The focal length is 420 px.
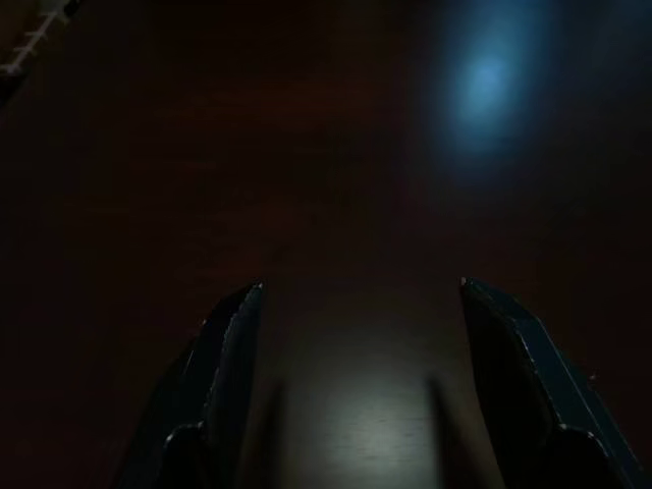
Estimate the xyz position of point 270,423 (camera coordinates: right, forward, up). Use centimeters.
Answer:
(-2.0, 13.6, -5.9)

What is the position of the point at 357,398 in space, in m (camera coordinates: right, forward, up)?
(0.009, 0.139, -0.052)

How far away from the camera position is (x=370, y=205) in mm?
189

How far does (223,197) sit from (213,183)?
0.44 inches

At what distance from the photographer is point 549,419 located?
6.6 cm

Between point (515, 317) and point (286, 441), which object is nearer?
point (515, 317)

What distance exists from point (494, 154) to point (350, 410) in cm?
14.2

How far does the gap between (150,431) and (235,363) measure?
20mm

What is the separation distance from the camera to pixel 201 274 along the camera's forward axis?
17.2 cm

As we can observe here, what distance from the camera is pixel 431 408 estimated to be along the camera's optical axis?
137mm

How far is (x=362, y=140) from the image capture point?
0.713 feet

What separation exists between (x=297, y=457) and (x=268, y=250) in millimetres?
82

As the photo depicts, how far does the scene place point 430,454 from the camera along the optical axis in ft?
0.422

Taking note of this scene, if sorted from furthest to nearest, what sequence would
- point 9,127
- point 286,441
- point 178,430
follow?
point 9,127 > point 286,441 > point 178,430

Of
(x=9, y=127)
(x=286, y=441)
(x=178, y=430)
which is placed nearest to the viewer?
(x=178, y=430)

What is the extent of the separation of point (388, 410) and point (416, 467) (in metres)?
0.018

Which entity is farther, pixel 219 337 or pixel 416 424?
pixel 416 424

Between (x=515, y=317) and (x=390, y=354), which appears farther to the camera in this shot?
(x=390, y=354)

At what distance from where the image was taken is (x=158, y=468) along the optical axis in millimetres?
62

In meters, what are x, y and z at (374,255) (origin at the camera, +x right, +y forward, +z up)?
(0.018, 0.172, -0.005)

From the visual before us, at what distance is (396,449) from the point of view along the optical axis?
5.12 inches

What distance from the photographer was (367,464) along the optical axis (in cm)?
12.8
